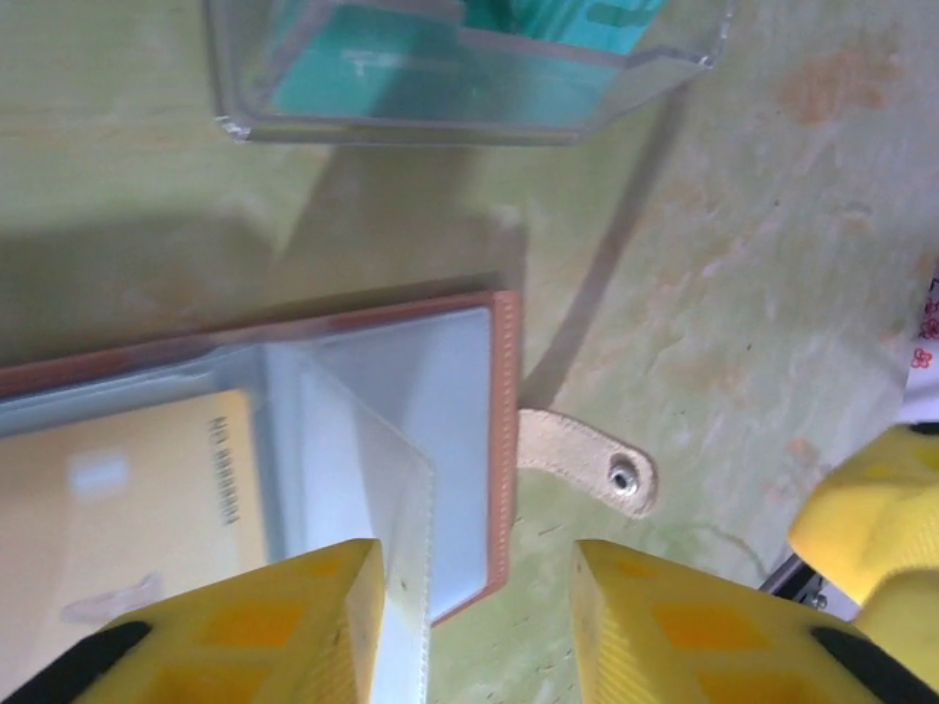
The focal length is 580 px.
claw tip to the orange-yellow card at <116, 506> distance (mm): 68
